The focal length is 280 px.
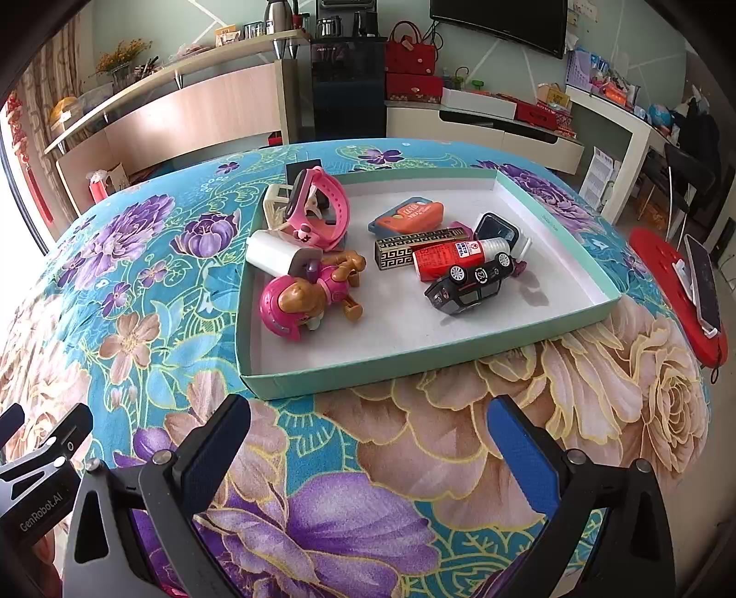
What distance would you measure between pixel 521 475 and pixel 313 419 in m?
0.114

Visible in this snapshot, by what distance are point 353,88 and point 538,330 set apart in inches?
50.92

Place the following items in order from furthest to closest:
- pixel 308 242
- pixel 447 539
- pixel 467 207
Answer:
pixel 467 207 > pixel 308 242 > pixel 447 539

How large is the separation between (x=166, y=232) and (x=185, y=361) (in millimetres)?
214

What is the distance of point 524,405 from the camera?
14.9 centimetres

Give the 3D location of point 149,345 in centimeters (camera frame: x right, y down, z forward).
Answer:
(-17.6, 2.4, 17.8)

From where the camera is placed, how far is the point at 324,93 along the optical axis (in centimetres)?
95.0

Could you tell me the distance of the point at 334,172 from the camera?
34.4 centimetres

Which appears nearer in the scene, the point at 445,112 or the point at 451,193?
the point at 451,193

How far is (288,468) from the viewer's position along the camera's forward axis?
13.2 centimetres

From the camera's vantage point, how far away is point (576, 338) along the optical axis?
17.7cm

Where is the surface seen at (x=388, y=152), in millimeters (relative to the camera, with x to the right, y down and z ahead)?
(34, -255, 386)

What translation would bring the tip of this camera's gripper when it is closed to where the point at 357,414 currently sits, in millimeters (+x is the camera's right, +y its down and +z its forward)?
(-7, 19, 24)

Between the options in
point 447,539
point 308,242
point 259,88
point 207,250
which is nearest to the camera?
point 447,539

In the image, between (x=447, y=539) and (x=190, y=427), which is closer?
(x=447, y=539)

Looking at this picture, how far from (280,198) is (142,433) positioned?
0.203 meters

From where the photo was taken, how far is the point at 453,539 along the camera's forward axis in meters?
0.106

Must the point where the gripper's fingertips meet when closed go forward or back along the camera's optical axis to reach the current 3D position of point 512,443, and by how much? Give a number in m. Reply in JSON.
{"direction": "back", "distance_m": 0.047}

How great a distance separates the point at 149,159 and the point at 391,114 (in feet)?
4.600

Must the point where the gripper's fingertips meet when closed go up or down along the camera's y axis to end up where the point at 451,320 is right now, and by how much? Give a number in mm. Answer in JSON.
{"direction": "up", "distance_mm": 34}

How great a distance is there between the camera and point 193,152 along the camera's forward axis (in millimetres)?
1314

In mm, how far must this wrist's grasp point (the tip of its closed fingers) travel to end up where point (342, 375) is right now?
23

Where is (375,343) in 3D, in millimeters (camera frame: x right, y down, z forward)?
(5, 18, 181)

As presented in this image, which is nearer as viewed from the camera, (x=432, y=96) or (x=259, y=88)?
(x=259, y=88)

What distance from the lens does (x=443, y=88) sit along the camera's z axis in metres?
1.082

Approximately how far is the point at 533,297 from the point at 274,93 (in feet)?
4.893

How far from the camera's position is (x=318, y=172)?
196mm
